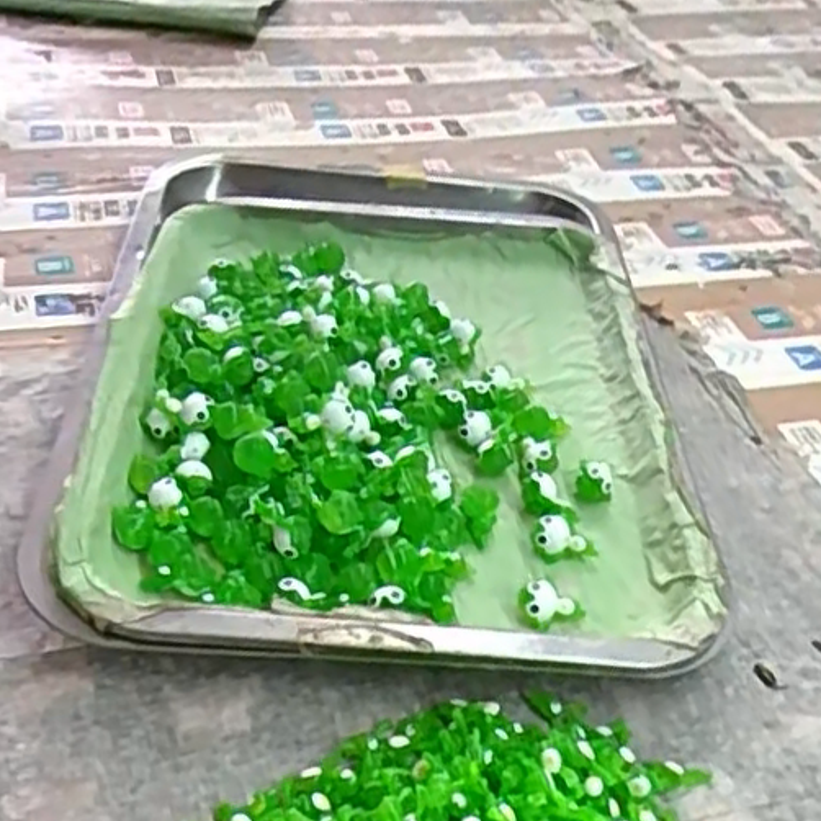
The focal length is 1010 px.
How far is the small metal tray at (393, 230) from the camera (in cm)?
47.5
